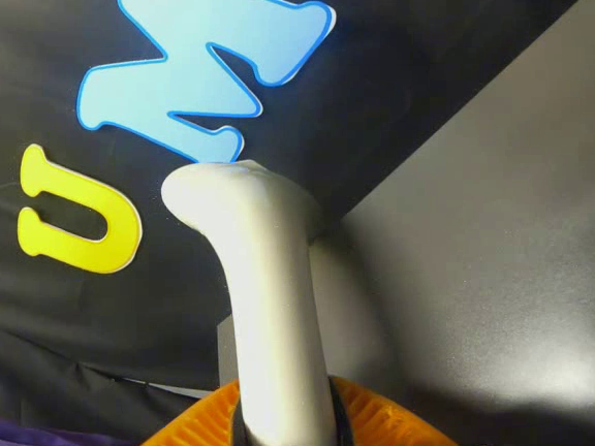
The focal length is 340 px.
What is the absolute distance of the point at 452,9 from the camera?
351mm

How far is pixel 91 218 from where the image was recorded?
56.6 cm

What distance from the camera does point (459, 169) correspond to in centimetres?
16.3

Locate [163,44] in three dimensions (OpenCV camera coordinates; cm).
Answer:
(-17.9, -27.9, 37.3)

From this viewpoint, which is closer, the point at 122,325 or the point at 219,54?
the point at 219,54

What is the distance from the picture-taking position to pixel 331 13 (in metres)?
0.362

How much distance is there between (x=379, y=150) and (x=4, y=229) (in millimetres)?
819

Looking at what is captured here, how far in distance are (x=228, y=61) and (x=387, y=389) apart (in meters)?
0.451

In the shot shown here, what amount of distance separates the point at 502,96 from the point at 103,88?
50.0cm

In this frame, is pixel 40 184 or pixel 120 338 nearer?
pixel 40 184

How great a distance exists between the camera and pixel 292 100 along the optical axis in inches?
17.71

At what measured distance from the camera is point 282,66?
41.3cm

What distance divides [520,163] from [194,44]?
420 millimetres

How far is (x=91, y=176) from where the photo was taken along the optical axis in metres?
0.511

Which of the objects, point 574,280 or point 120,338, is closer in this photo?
point 574,280

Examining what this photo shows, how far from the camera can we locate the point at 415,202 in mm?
182

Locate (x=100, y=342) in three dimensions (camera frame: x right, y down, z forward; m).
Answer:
(-0.546, 0.375, 0.769)
